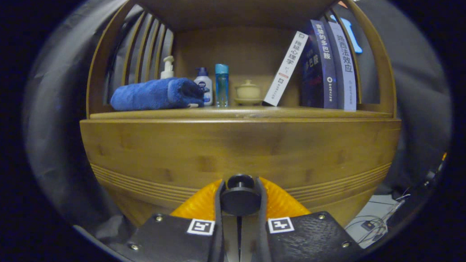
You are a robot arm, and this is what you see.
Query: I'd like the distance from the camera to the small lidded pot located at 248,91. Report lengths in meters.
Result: 0.401
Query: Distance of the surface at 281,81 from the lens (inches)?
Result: 12.2
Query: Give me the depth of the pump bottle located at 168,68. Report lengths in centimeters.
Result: 41.0
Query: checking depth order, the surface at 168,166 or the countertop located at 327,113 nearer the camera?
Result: countertop located at 327,113
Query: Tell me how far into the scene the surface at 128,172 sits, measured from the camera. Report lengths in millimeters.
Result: 176
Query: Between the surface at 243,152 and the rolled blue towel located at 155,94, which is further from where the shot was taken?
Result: rolled blue towel located at 155,94
